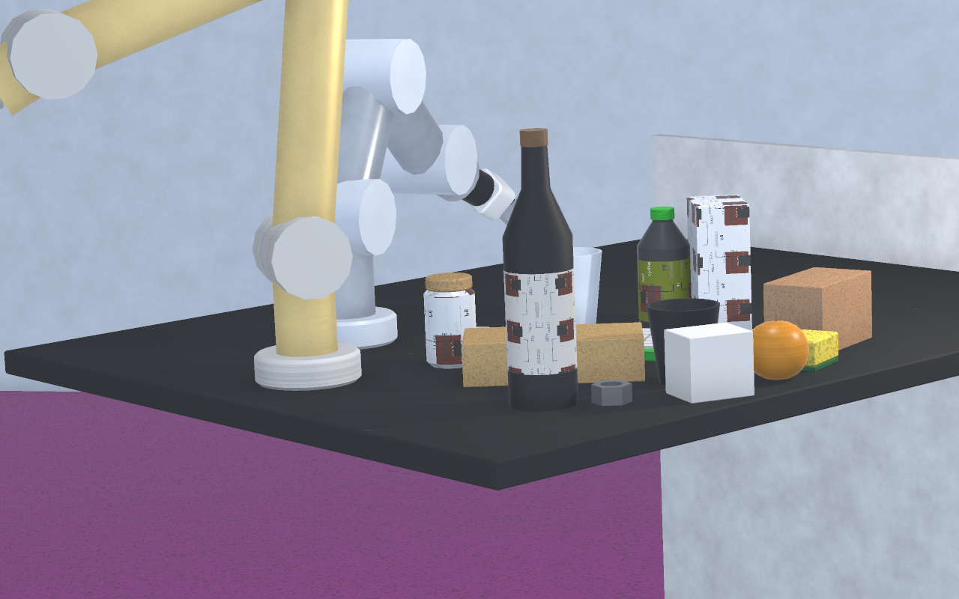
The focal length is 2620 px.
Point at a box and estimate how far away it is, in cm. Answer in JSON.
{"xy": [721, 255], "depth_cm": 318.8}
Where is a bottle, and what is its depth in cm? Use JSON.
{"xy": [539, 290], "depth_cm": 280.7}
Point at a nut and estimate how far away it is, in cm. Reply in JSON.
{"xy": [611, 392], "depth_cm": 284.0}
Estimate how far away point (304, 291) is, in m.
2.978
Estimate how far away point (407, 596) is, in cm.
430.6
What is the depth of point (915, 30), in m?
5.486
